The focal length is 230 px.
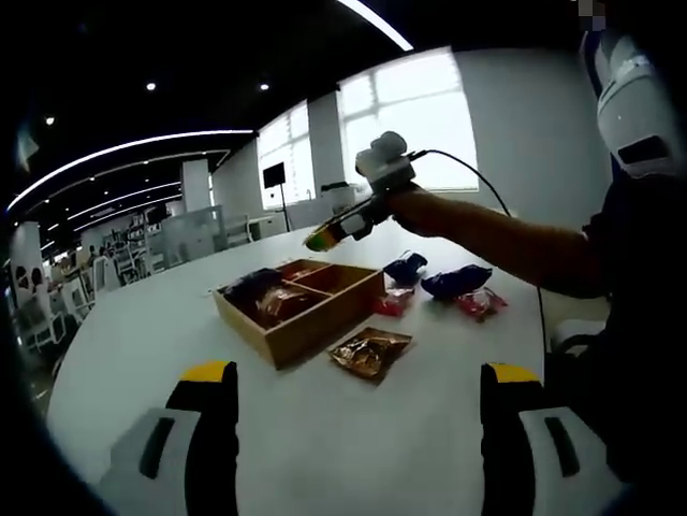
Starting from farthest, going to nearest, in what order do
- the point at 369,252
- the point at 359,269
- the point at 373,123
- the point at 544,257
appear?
the point at 373,123
the point at 369,252
the point at 359,269
the point at 544,257

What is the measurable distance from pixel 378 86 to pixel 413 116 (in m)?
0.688

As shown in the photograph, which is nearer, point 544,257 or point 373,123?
point 544,257

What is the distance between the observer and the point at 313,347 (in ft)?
0.794

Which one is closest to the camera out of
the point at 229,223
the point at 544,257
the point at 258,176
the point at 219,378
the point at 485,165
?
the point at 219,378

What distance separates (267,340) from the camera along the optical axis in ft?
0.646

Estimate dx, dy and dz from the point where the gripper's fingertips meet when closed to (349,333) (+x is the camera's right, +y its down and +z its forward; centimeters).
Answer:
(-0.5, 3.8, 14.0)

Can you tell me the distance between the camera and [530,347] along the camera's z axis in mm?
175

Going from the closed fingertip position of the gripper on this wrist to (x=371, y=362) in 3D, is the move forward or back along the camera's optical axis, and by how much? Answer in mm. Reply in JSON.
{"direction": "forward", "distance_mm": 73}

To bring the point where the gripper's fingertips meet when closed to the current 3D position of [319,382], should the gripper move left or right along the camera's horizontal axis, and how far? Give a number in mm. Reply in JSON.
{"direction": "left", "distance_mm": 32}

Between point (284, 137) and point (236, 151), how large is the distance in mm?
1935

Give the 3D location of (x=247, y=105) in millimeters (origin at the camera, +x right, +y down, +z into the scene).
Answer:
(-1904, -2725, 2916)

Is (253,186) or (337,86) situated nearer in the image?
(337,86)

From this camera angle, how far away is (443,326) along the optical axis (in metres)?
0.254

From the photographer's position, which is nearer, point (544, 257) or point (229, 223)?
point (544, 257)

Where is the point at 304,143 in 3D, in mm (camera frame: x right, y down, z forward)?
(-839, -1916, 3248)

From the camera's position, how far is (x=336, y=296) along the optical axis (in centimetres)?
26.6

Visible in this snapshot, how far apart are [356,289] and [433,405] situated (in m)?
0.178

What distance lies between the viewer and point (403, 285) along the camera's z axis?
15.23 inches

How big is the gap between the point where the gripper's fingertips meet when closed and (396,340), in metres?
0.113

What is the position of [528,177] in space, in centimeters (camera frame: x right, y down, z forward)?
(167.6, -80.8, 159.4)

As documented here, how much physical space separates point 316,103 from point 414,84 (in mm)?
1582

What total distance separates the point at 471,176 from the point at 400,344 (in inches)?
92.82

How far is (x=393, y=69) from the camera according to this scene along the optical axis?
202.0 centimetres

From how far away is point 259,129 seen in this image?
3.718 m

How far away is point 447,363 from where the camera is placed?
0.627ft

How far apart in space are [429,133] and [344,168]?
1255mm
